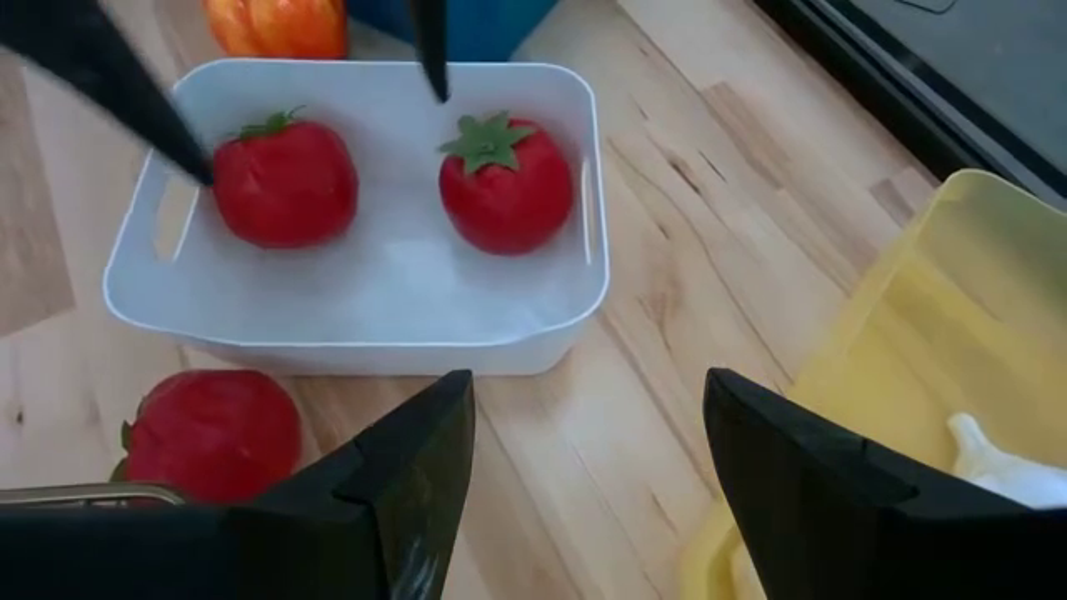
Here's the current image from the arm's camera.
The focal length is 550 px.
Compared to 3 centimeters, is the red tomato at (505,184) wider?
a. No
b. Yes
b

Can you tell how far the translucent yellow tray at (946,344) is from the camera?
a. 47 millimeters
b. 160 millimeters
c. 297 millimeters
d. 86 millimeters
c

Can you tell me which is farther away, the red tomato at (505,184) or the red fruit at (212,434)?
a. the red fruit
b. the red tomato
b

